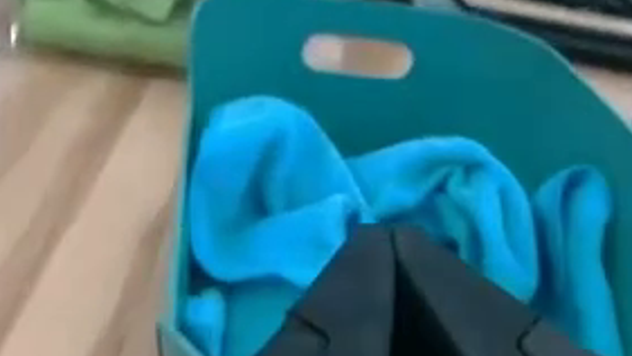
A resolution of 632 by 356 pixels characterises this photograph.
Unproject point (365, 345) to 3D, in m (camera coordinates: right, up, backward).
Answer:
(0.005, -0.016, -0.070)

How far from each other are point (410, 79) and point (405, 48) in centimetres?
2.0

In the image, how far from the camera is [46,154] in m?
0.422

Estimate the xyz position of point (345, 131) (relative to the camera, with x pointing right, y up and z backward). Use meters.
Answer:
(0.016, 0.026, -0.407)

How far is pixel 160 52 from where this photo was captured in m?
0.516

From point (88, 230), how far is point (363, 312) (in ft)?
1.049

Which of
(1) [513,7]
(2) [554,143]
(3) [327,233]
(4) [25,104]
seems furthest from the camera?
(1) [513,7]

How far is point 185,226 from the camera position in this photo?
281 millimetres

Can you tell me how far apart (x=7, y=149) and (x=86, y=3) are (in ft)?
0.487

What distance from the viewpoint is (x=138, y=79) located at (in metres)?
0.519

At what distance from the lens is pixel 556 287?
28.9 cm

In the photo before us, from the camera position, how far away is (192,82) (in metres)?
0.344

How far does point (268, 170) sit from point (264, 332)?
2.94 inches

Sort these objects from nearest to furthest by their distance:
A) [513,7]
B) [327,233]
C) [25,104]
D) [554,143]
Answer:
[327,233] → [554,143] → [25,104] → [513,7]

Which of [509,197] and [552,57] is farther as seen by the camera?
[552,57]

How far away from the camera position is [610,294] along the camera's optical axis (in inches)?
11.22

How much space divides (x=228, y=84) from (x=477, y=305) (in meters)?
0.306

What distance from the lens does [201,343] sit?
10.34 inches

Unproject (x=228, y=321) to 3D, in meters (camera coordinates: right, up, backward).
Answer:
(-0.032, -0.053, -0.276)

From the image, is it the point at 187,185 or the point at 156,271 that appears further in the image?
the point at 156,271

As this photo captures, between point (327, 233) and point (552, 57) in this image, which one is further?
point (552, 57)

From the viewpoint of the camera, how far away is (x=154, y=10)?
511 millimetres

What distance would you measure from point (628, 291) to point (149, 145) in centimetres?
28.6
